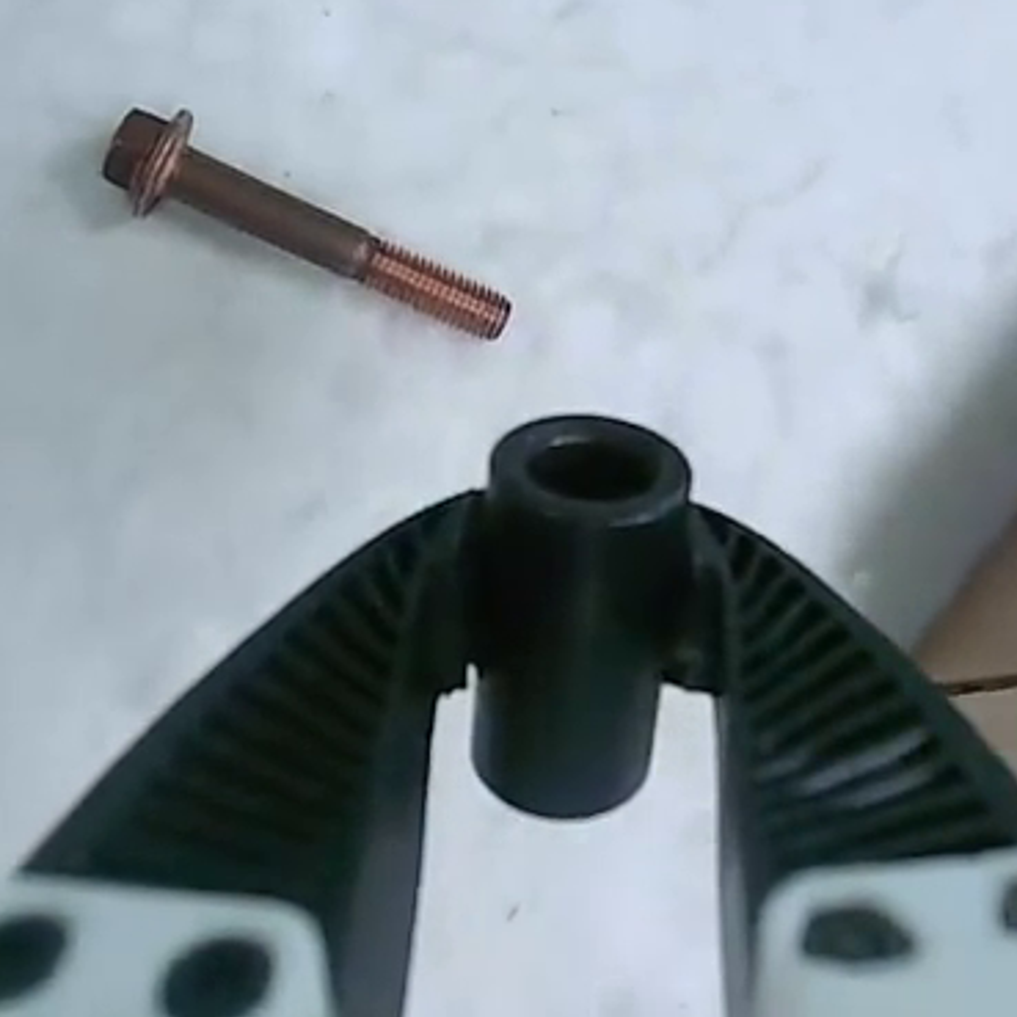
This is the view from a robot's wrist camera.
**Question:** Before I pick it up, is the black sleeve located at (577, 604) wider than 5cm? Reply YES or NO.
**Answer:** NO

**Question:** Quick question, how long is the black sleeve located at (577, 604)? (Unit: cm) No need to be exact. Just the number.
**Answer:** 4

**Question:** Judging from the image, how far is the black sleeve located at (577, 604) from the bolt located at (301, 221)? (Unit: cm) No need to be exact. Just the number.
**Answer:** 12

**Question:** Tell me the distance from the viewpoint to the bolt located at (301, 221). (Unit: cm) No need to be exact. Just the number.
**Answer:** 22

